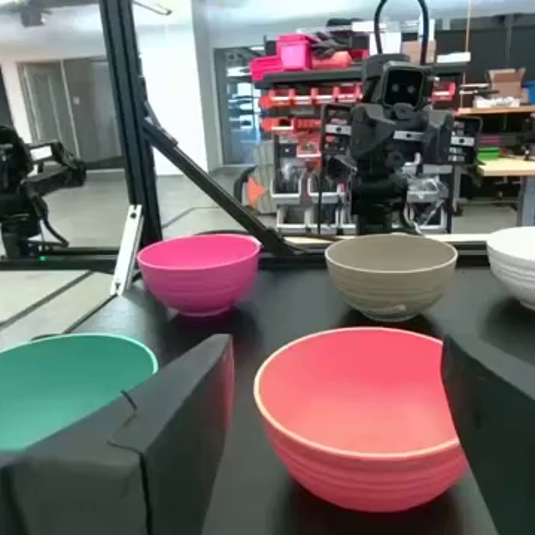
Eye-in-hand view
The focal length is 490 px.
[request] What's the lateral misalignment of the red bowl at (361, 410) relative to the jaws, in inches? Format: JSON Count left as positive.
[reply] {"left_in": -1.7}
[request] In the wrist camera image, does the gripper need to move up or down to point straight at the red bowl at (361, 410)? Format: JSON
[reply] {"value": "down"}
[request] find the forward offset of the red bowl at (361, 410) from the fingertips along the approach axis
Give it in inches. Format: JSON
[reply] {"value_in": 8.1}
